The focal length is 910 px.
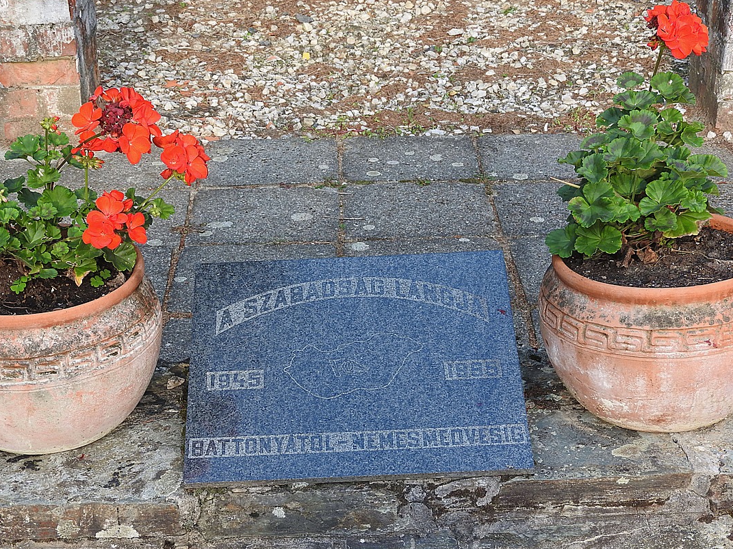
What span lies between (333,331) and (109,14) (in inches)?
170

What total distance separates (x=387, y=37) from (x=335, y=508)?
3.94 meters

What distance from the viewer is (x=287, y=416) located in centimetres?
237

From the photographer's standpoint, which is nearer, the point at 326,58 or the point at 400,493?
the point at 400,493

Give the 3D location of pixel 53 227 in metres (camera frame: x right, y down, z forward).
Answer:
(-0.77, -0.12, 2.20)

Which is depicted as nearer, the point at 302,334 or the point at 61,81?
the point at 302,334

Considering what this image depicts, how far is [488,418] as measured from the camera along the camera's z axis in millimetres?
2362

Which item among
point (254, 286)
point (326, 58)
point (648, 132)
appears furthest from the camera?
point (326, 58)

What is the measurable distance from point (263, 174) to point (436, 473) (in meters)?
2.15

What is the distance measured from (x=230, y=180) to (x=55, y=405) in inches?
77.9

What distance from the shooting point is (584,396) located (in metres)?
2.41

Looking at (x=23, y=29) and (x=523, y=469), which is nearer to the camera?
(x=523, y=469)

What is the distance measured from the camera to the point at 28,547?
2.30m

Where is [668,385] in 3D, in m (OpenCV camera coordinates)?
(0.75, 0.28, 2.26)

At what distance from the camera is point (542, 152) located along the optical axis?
167 inches

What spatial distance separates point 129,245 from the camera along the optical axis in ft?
7.47

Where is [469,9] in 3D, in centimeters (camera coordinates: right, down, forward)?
(68, -176, 606)

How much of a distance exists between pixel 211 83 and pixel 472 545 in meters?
3.49

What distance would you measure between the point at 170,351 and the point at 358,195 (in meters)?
1.31

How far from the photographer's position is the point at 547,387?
2.63 m

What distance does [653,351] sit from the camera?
2207 millimetres

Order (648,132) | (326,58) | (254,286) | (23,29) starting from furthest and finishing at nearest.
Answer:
1. (326,58)
2. (23,29)
3. (254,286)
4. (648,132)

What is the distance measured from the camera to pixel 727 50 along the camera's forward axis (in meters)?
4.24
